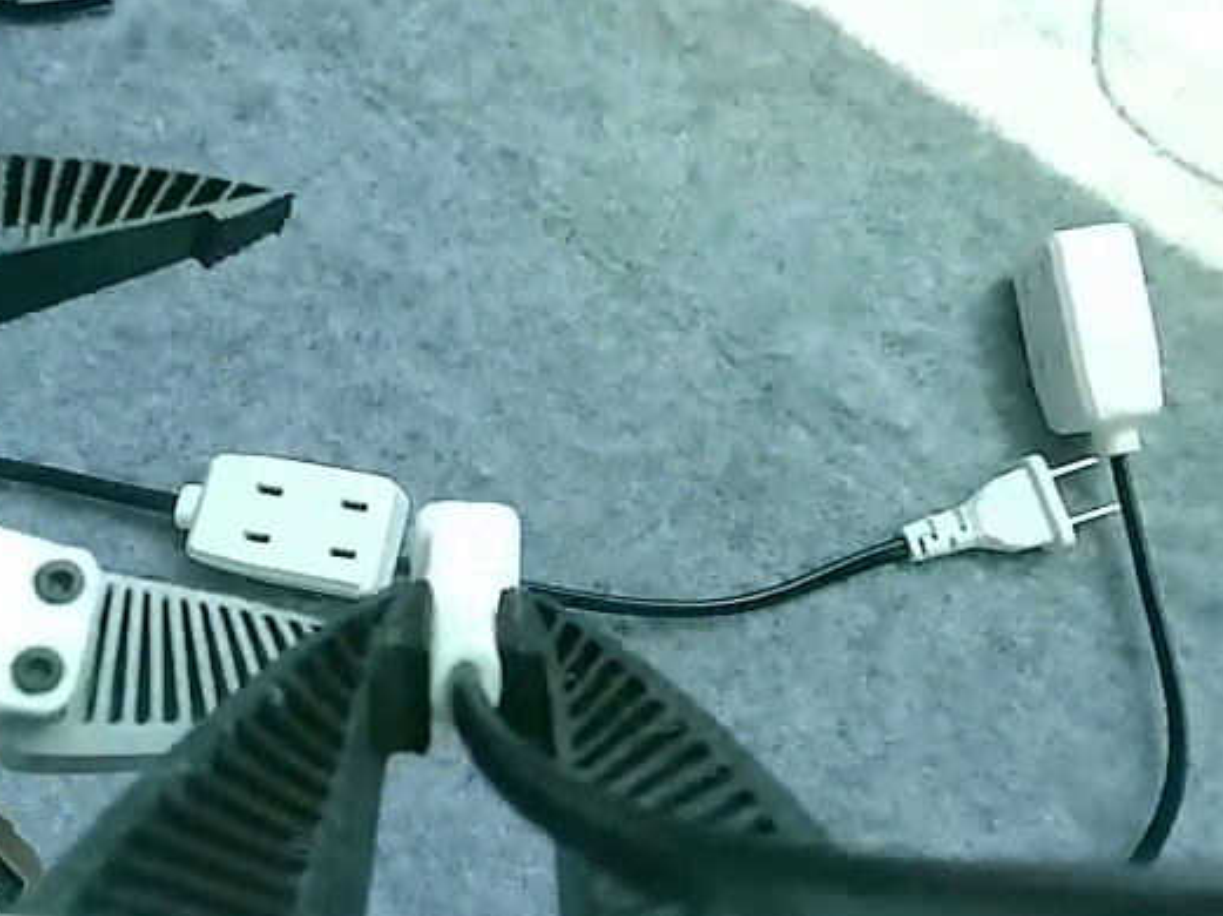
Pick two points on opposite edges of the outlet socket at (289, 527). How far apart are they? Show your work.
Real size ~ 2.9 cm
Opposite edges: (280, 583), (301, 463)
Apparent size = sqrt((301 - 280)**2 + (583 - 463)**2) = 122 px
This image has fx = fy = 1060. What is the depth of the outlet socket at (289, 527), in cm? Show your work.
Distance from the camera = focal length * real size / apparent size = 1060 * 2.9 / 122 = 25.2 cm
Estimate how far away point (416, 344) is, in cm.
28.9
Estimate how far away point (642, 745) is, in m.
0.098
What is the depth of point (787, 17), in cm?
31.6
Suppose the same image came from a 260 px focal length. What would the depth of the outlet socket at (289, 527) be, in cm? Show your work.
Distance from the camera = focal length * real size / apparent size = 260 * 2.9 / 122 = 6.2 cm
